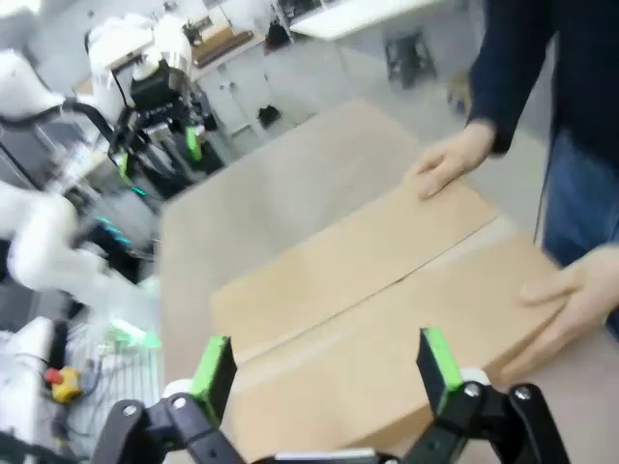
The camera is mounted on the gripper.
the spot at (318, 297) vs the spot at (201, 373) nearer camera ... The spot at (201, 373).
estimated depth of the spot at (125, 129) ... 41.5cm.
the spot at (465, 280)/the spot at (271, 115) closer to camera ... The spot at (465, 280).
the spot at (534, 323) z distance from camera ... 26.1cm.
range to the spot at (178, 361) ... 51.1cm.
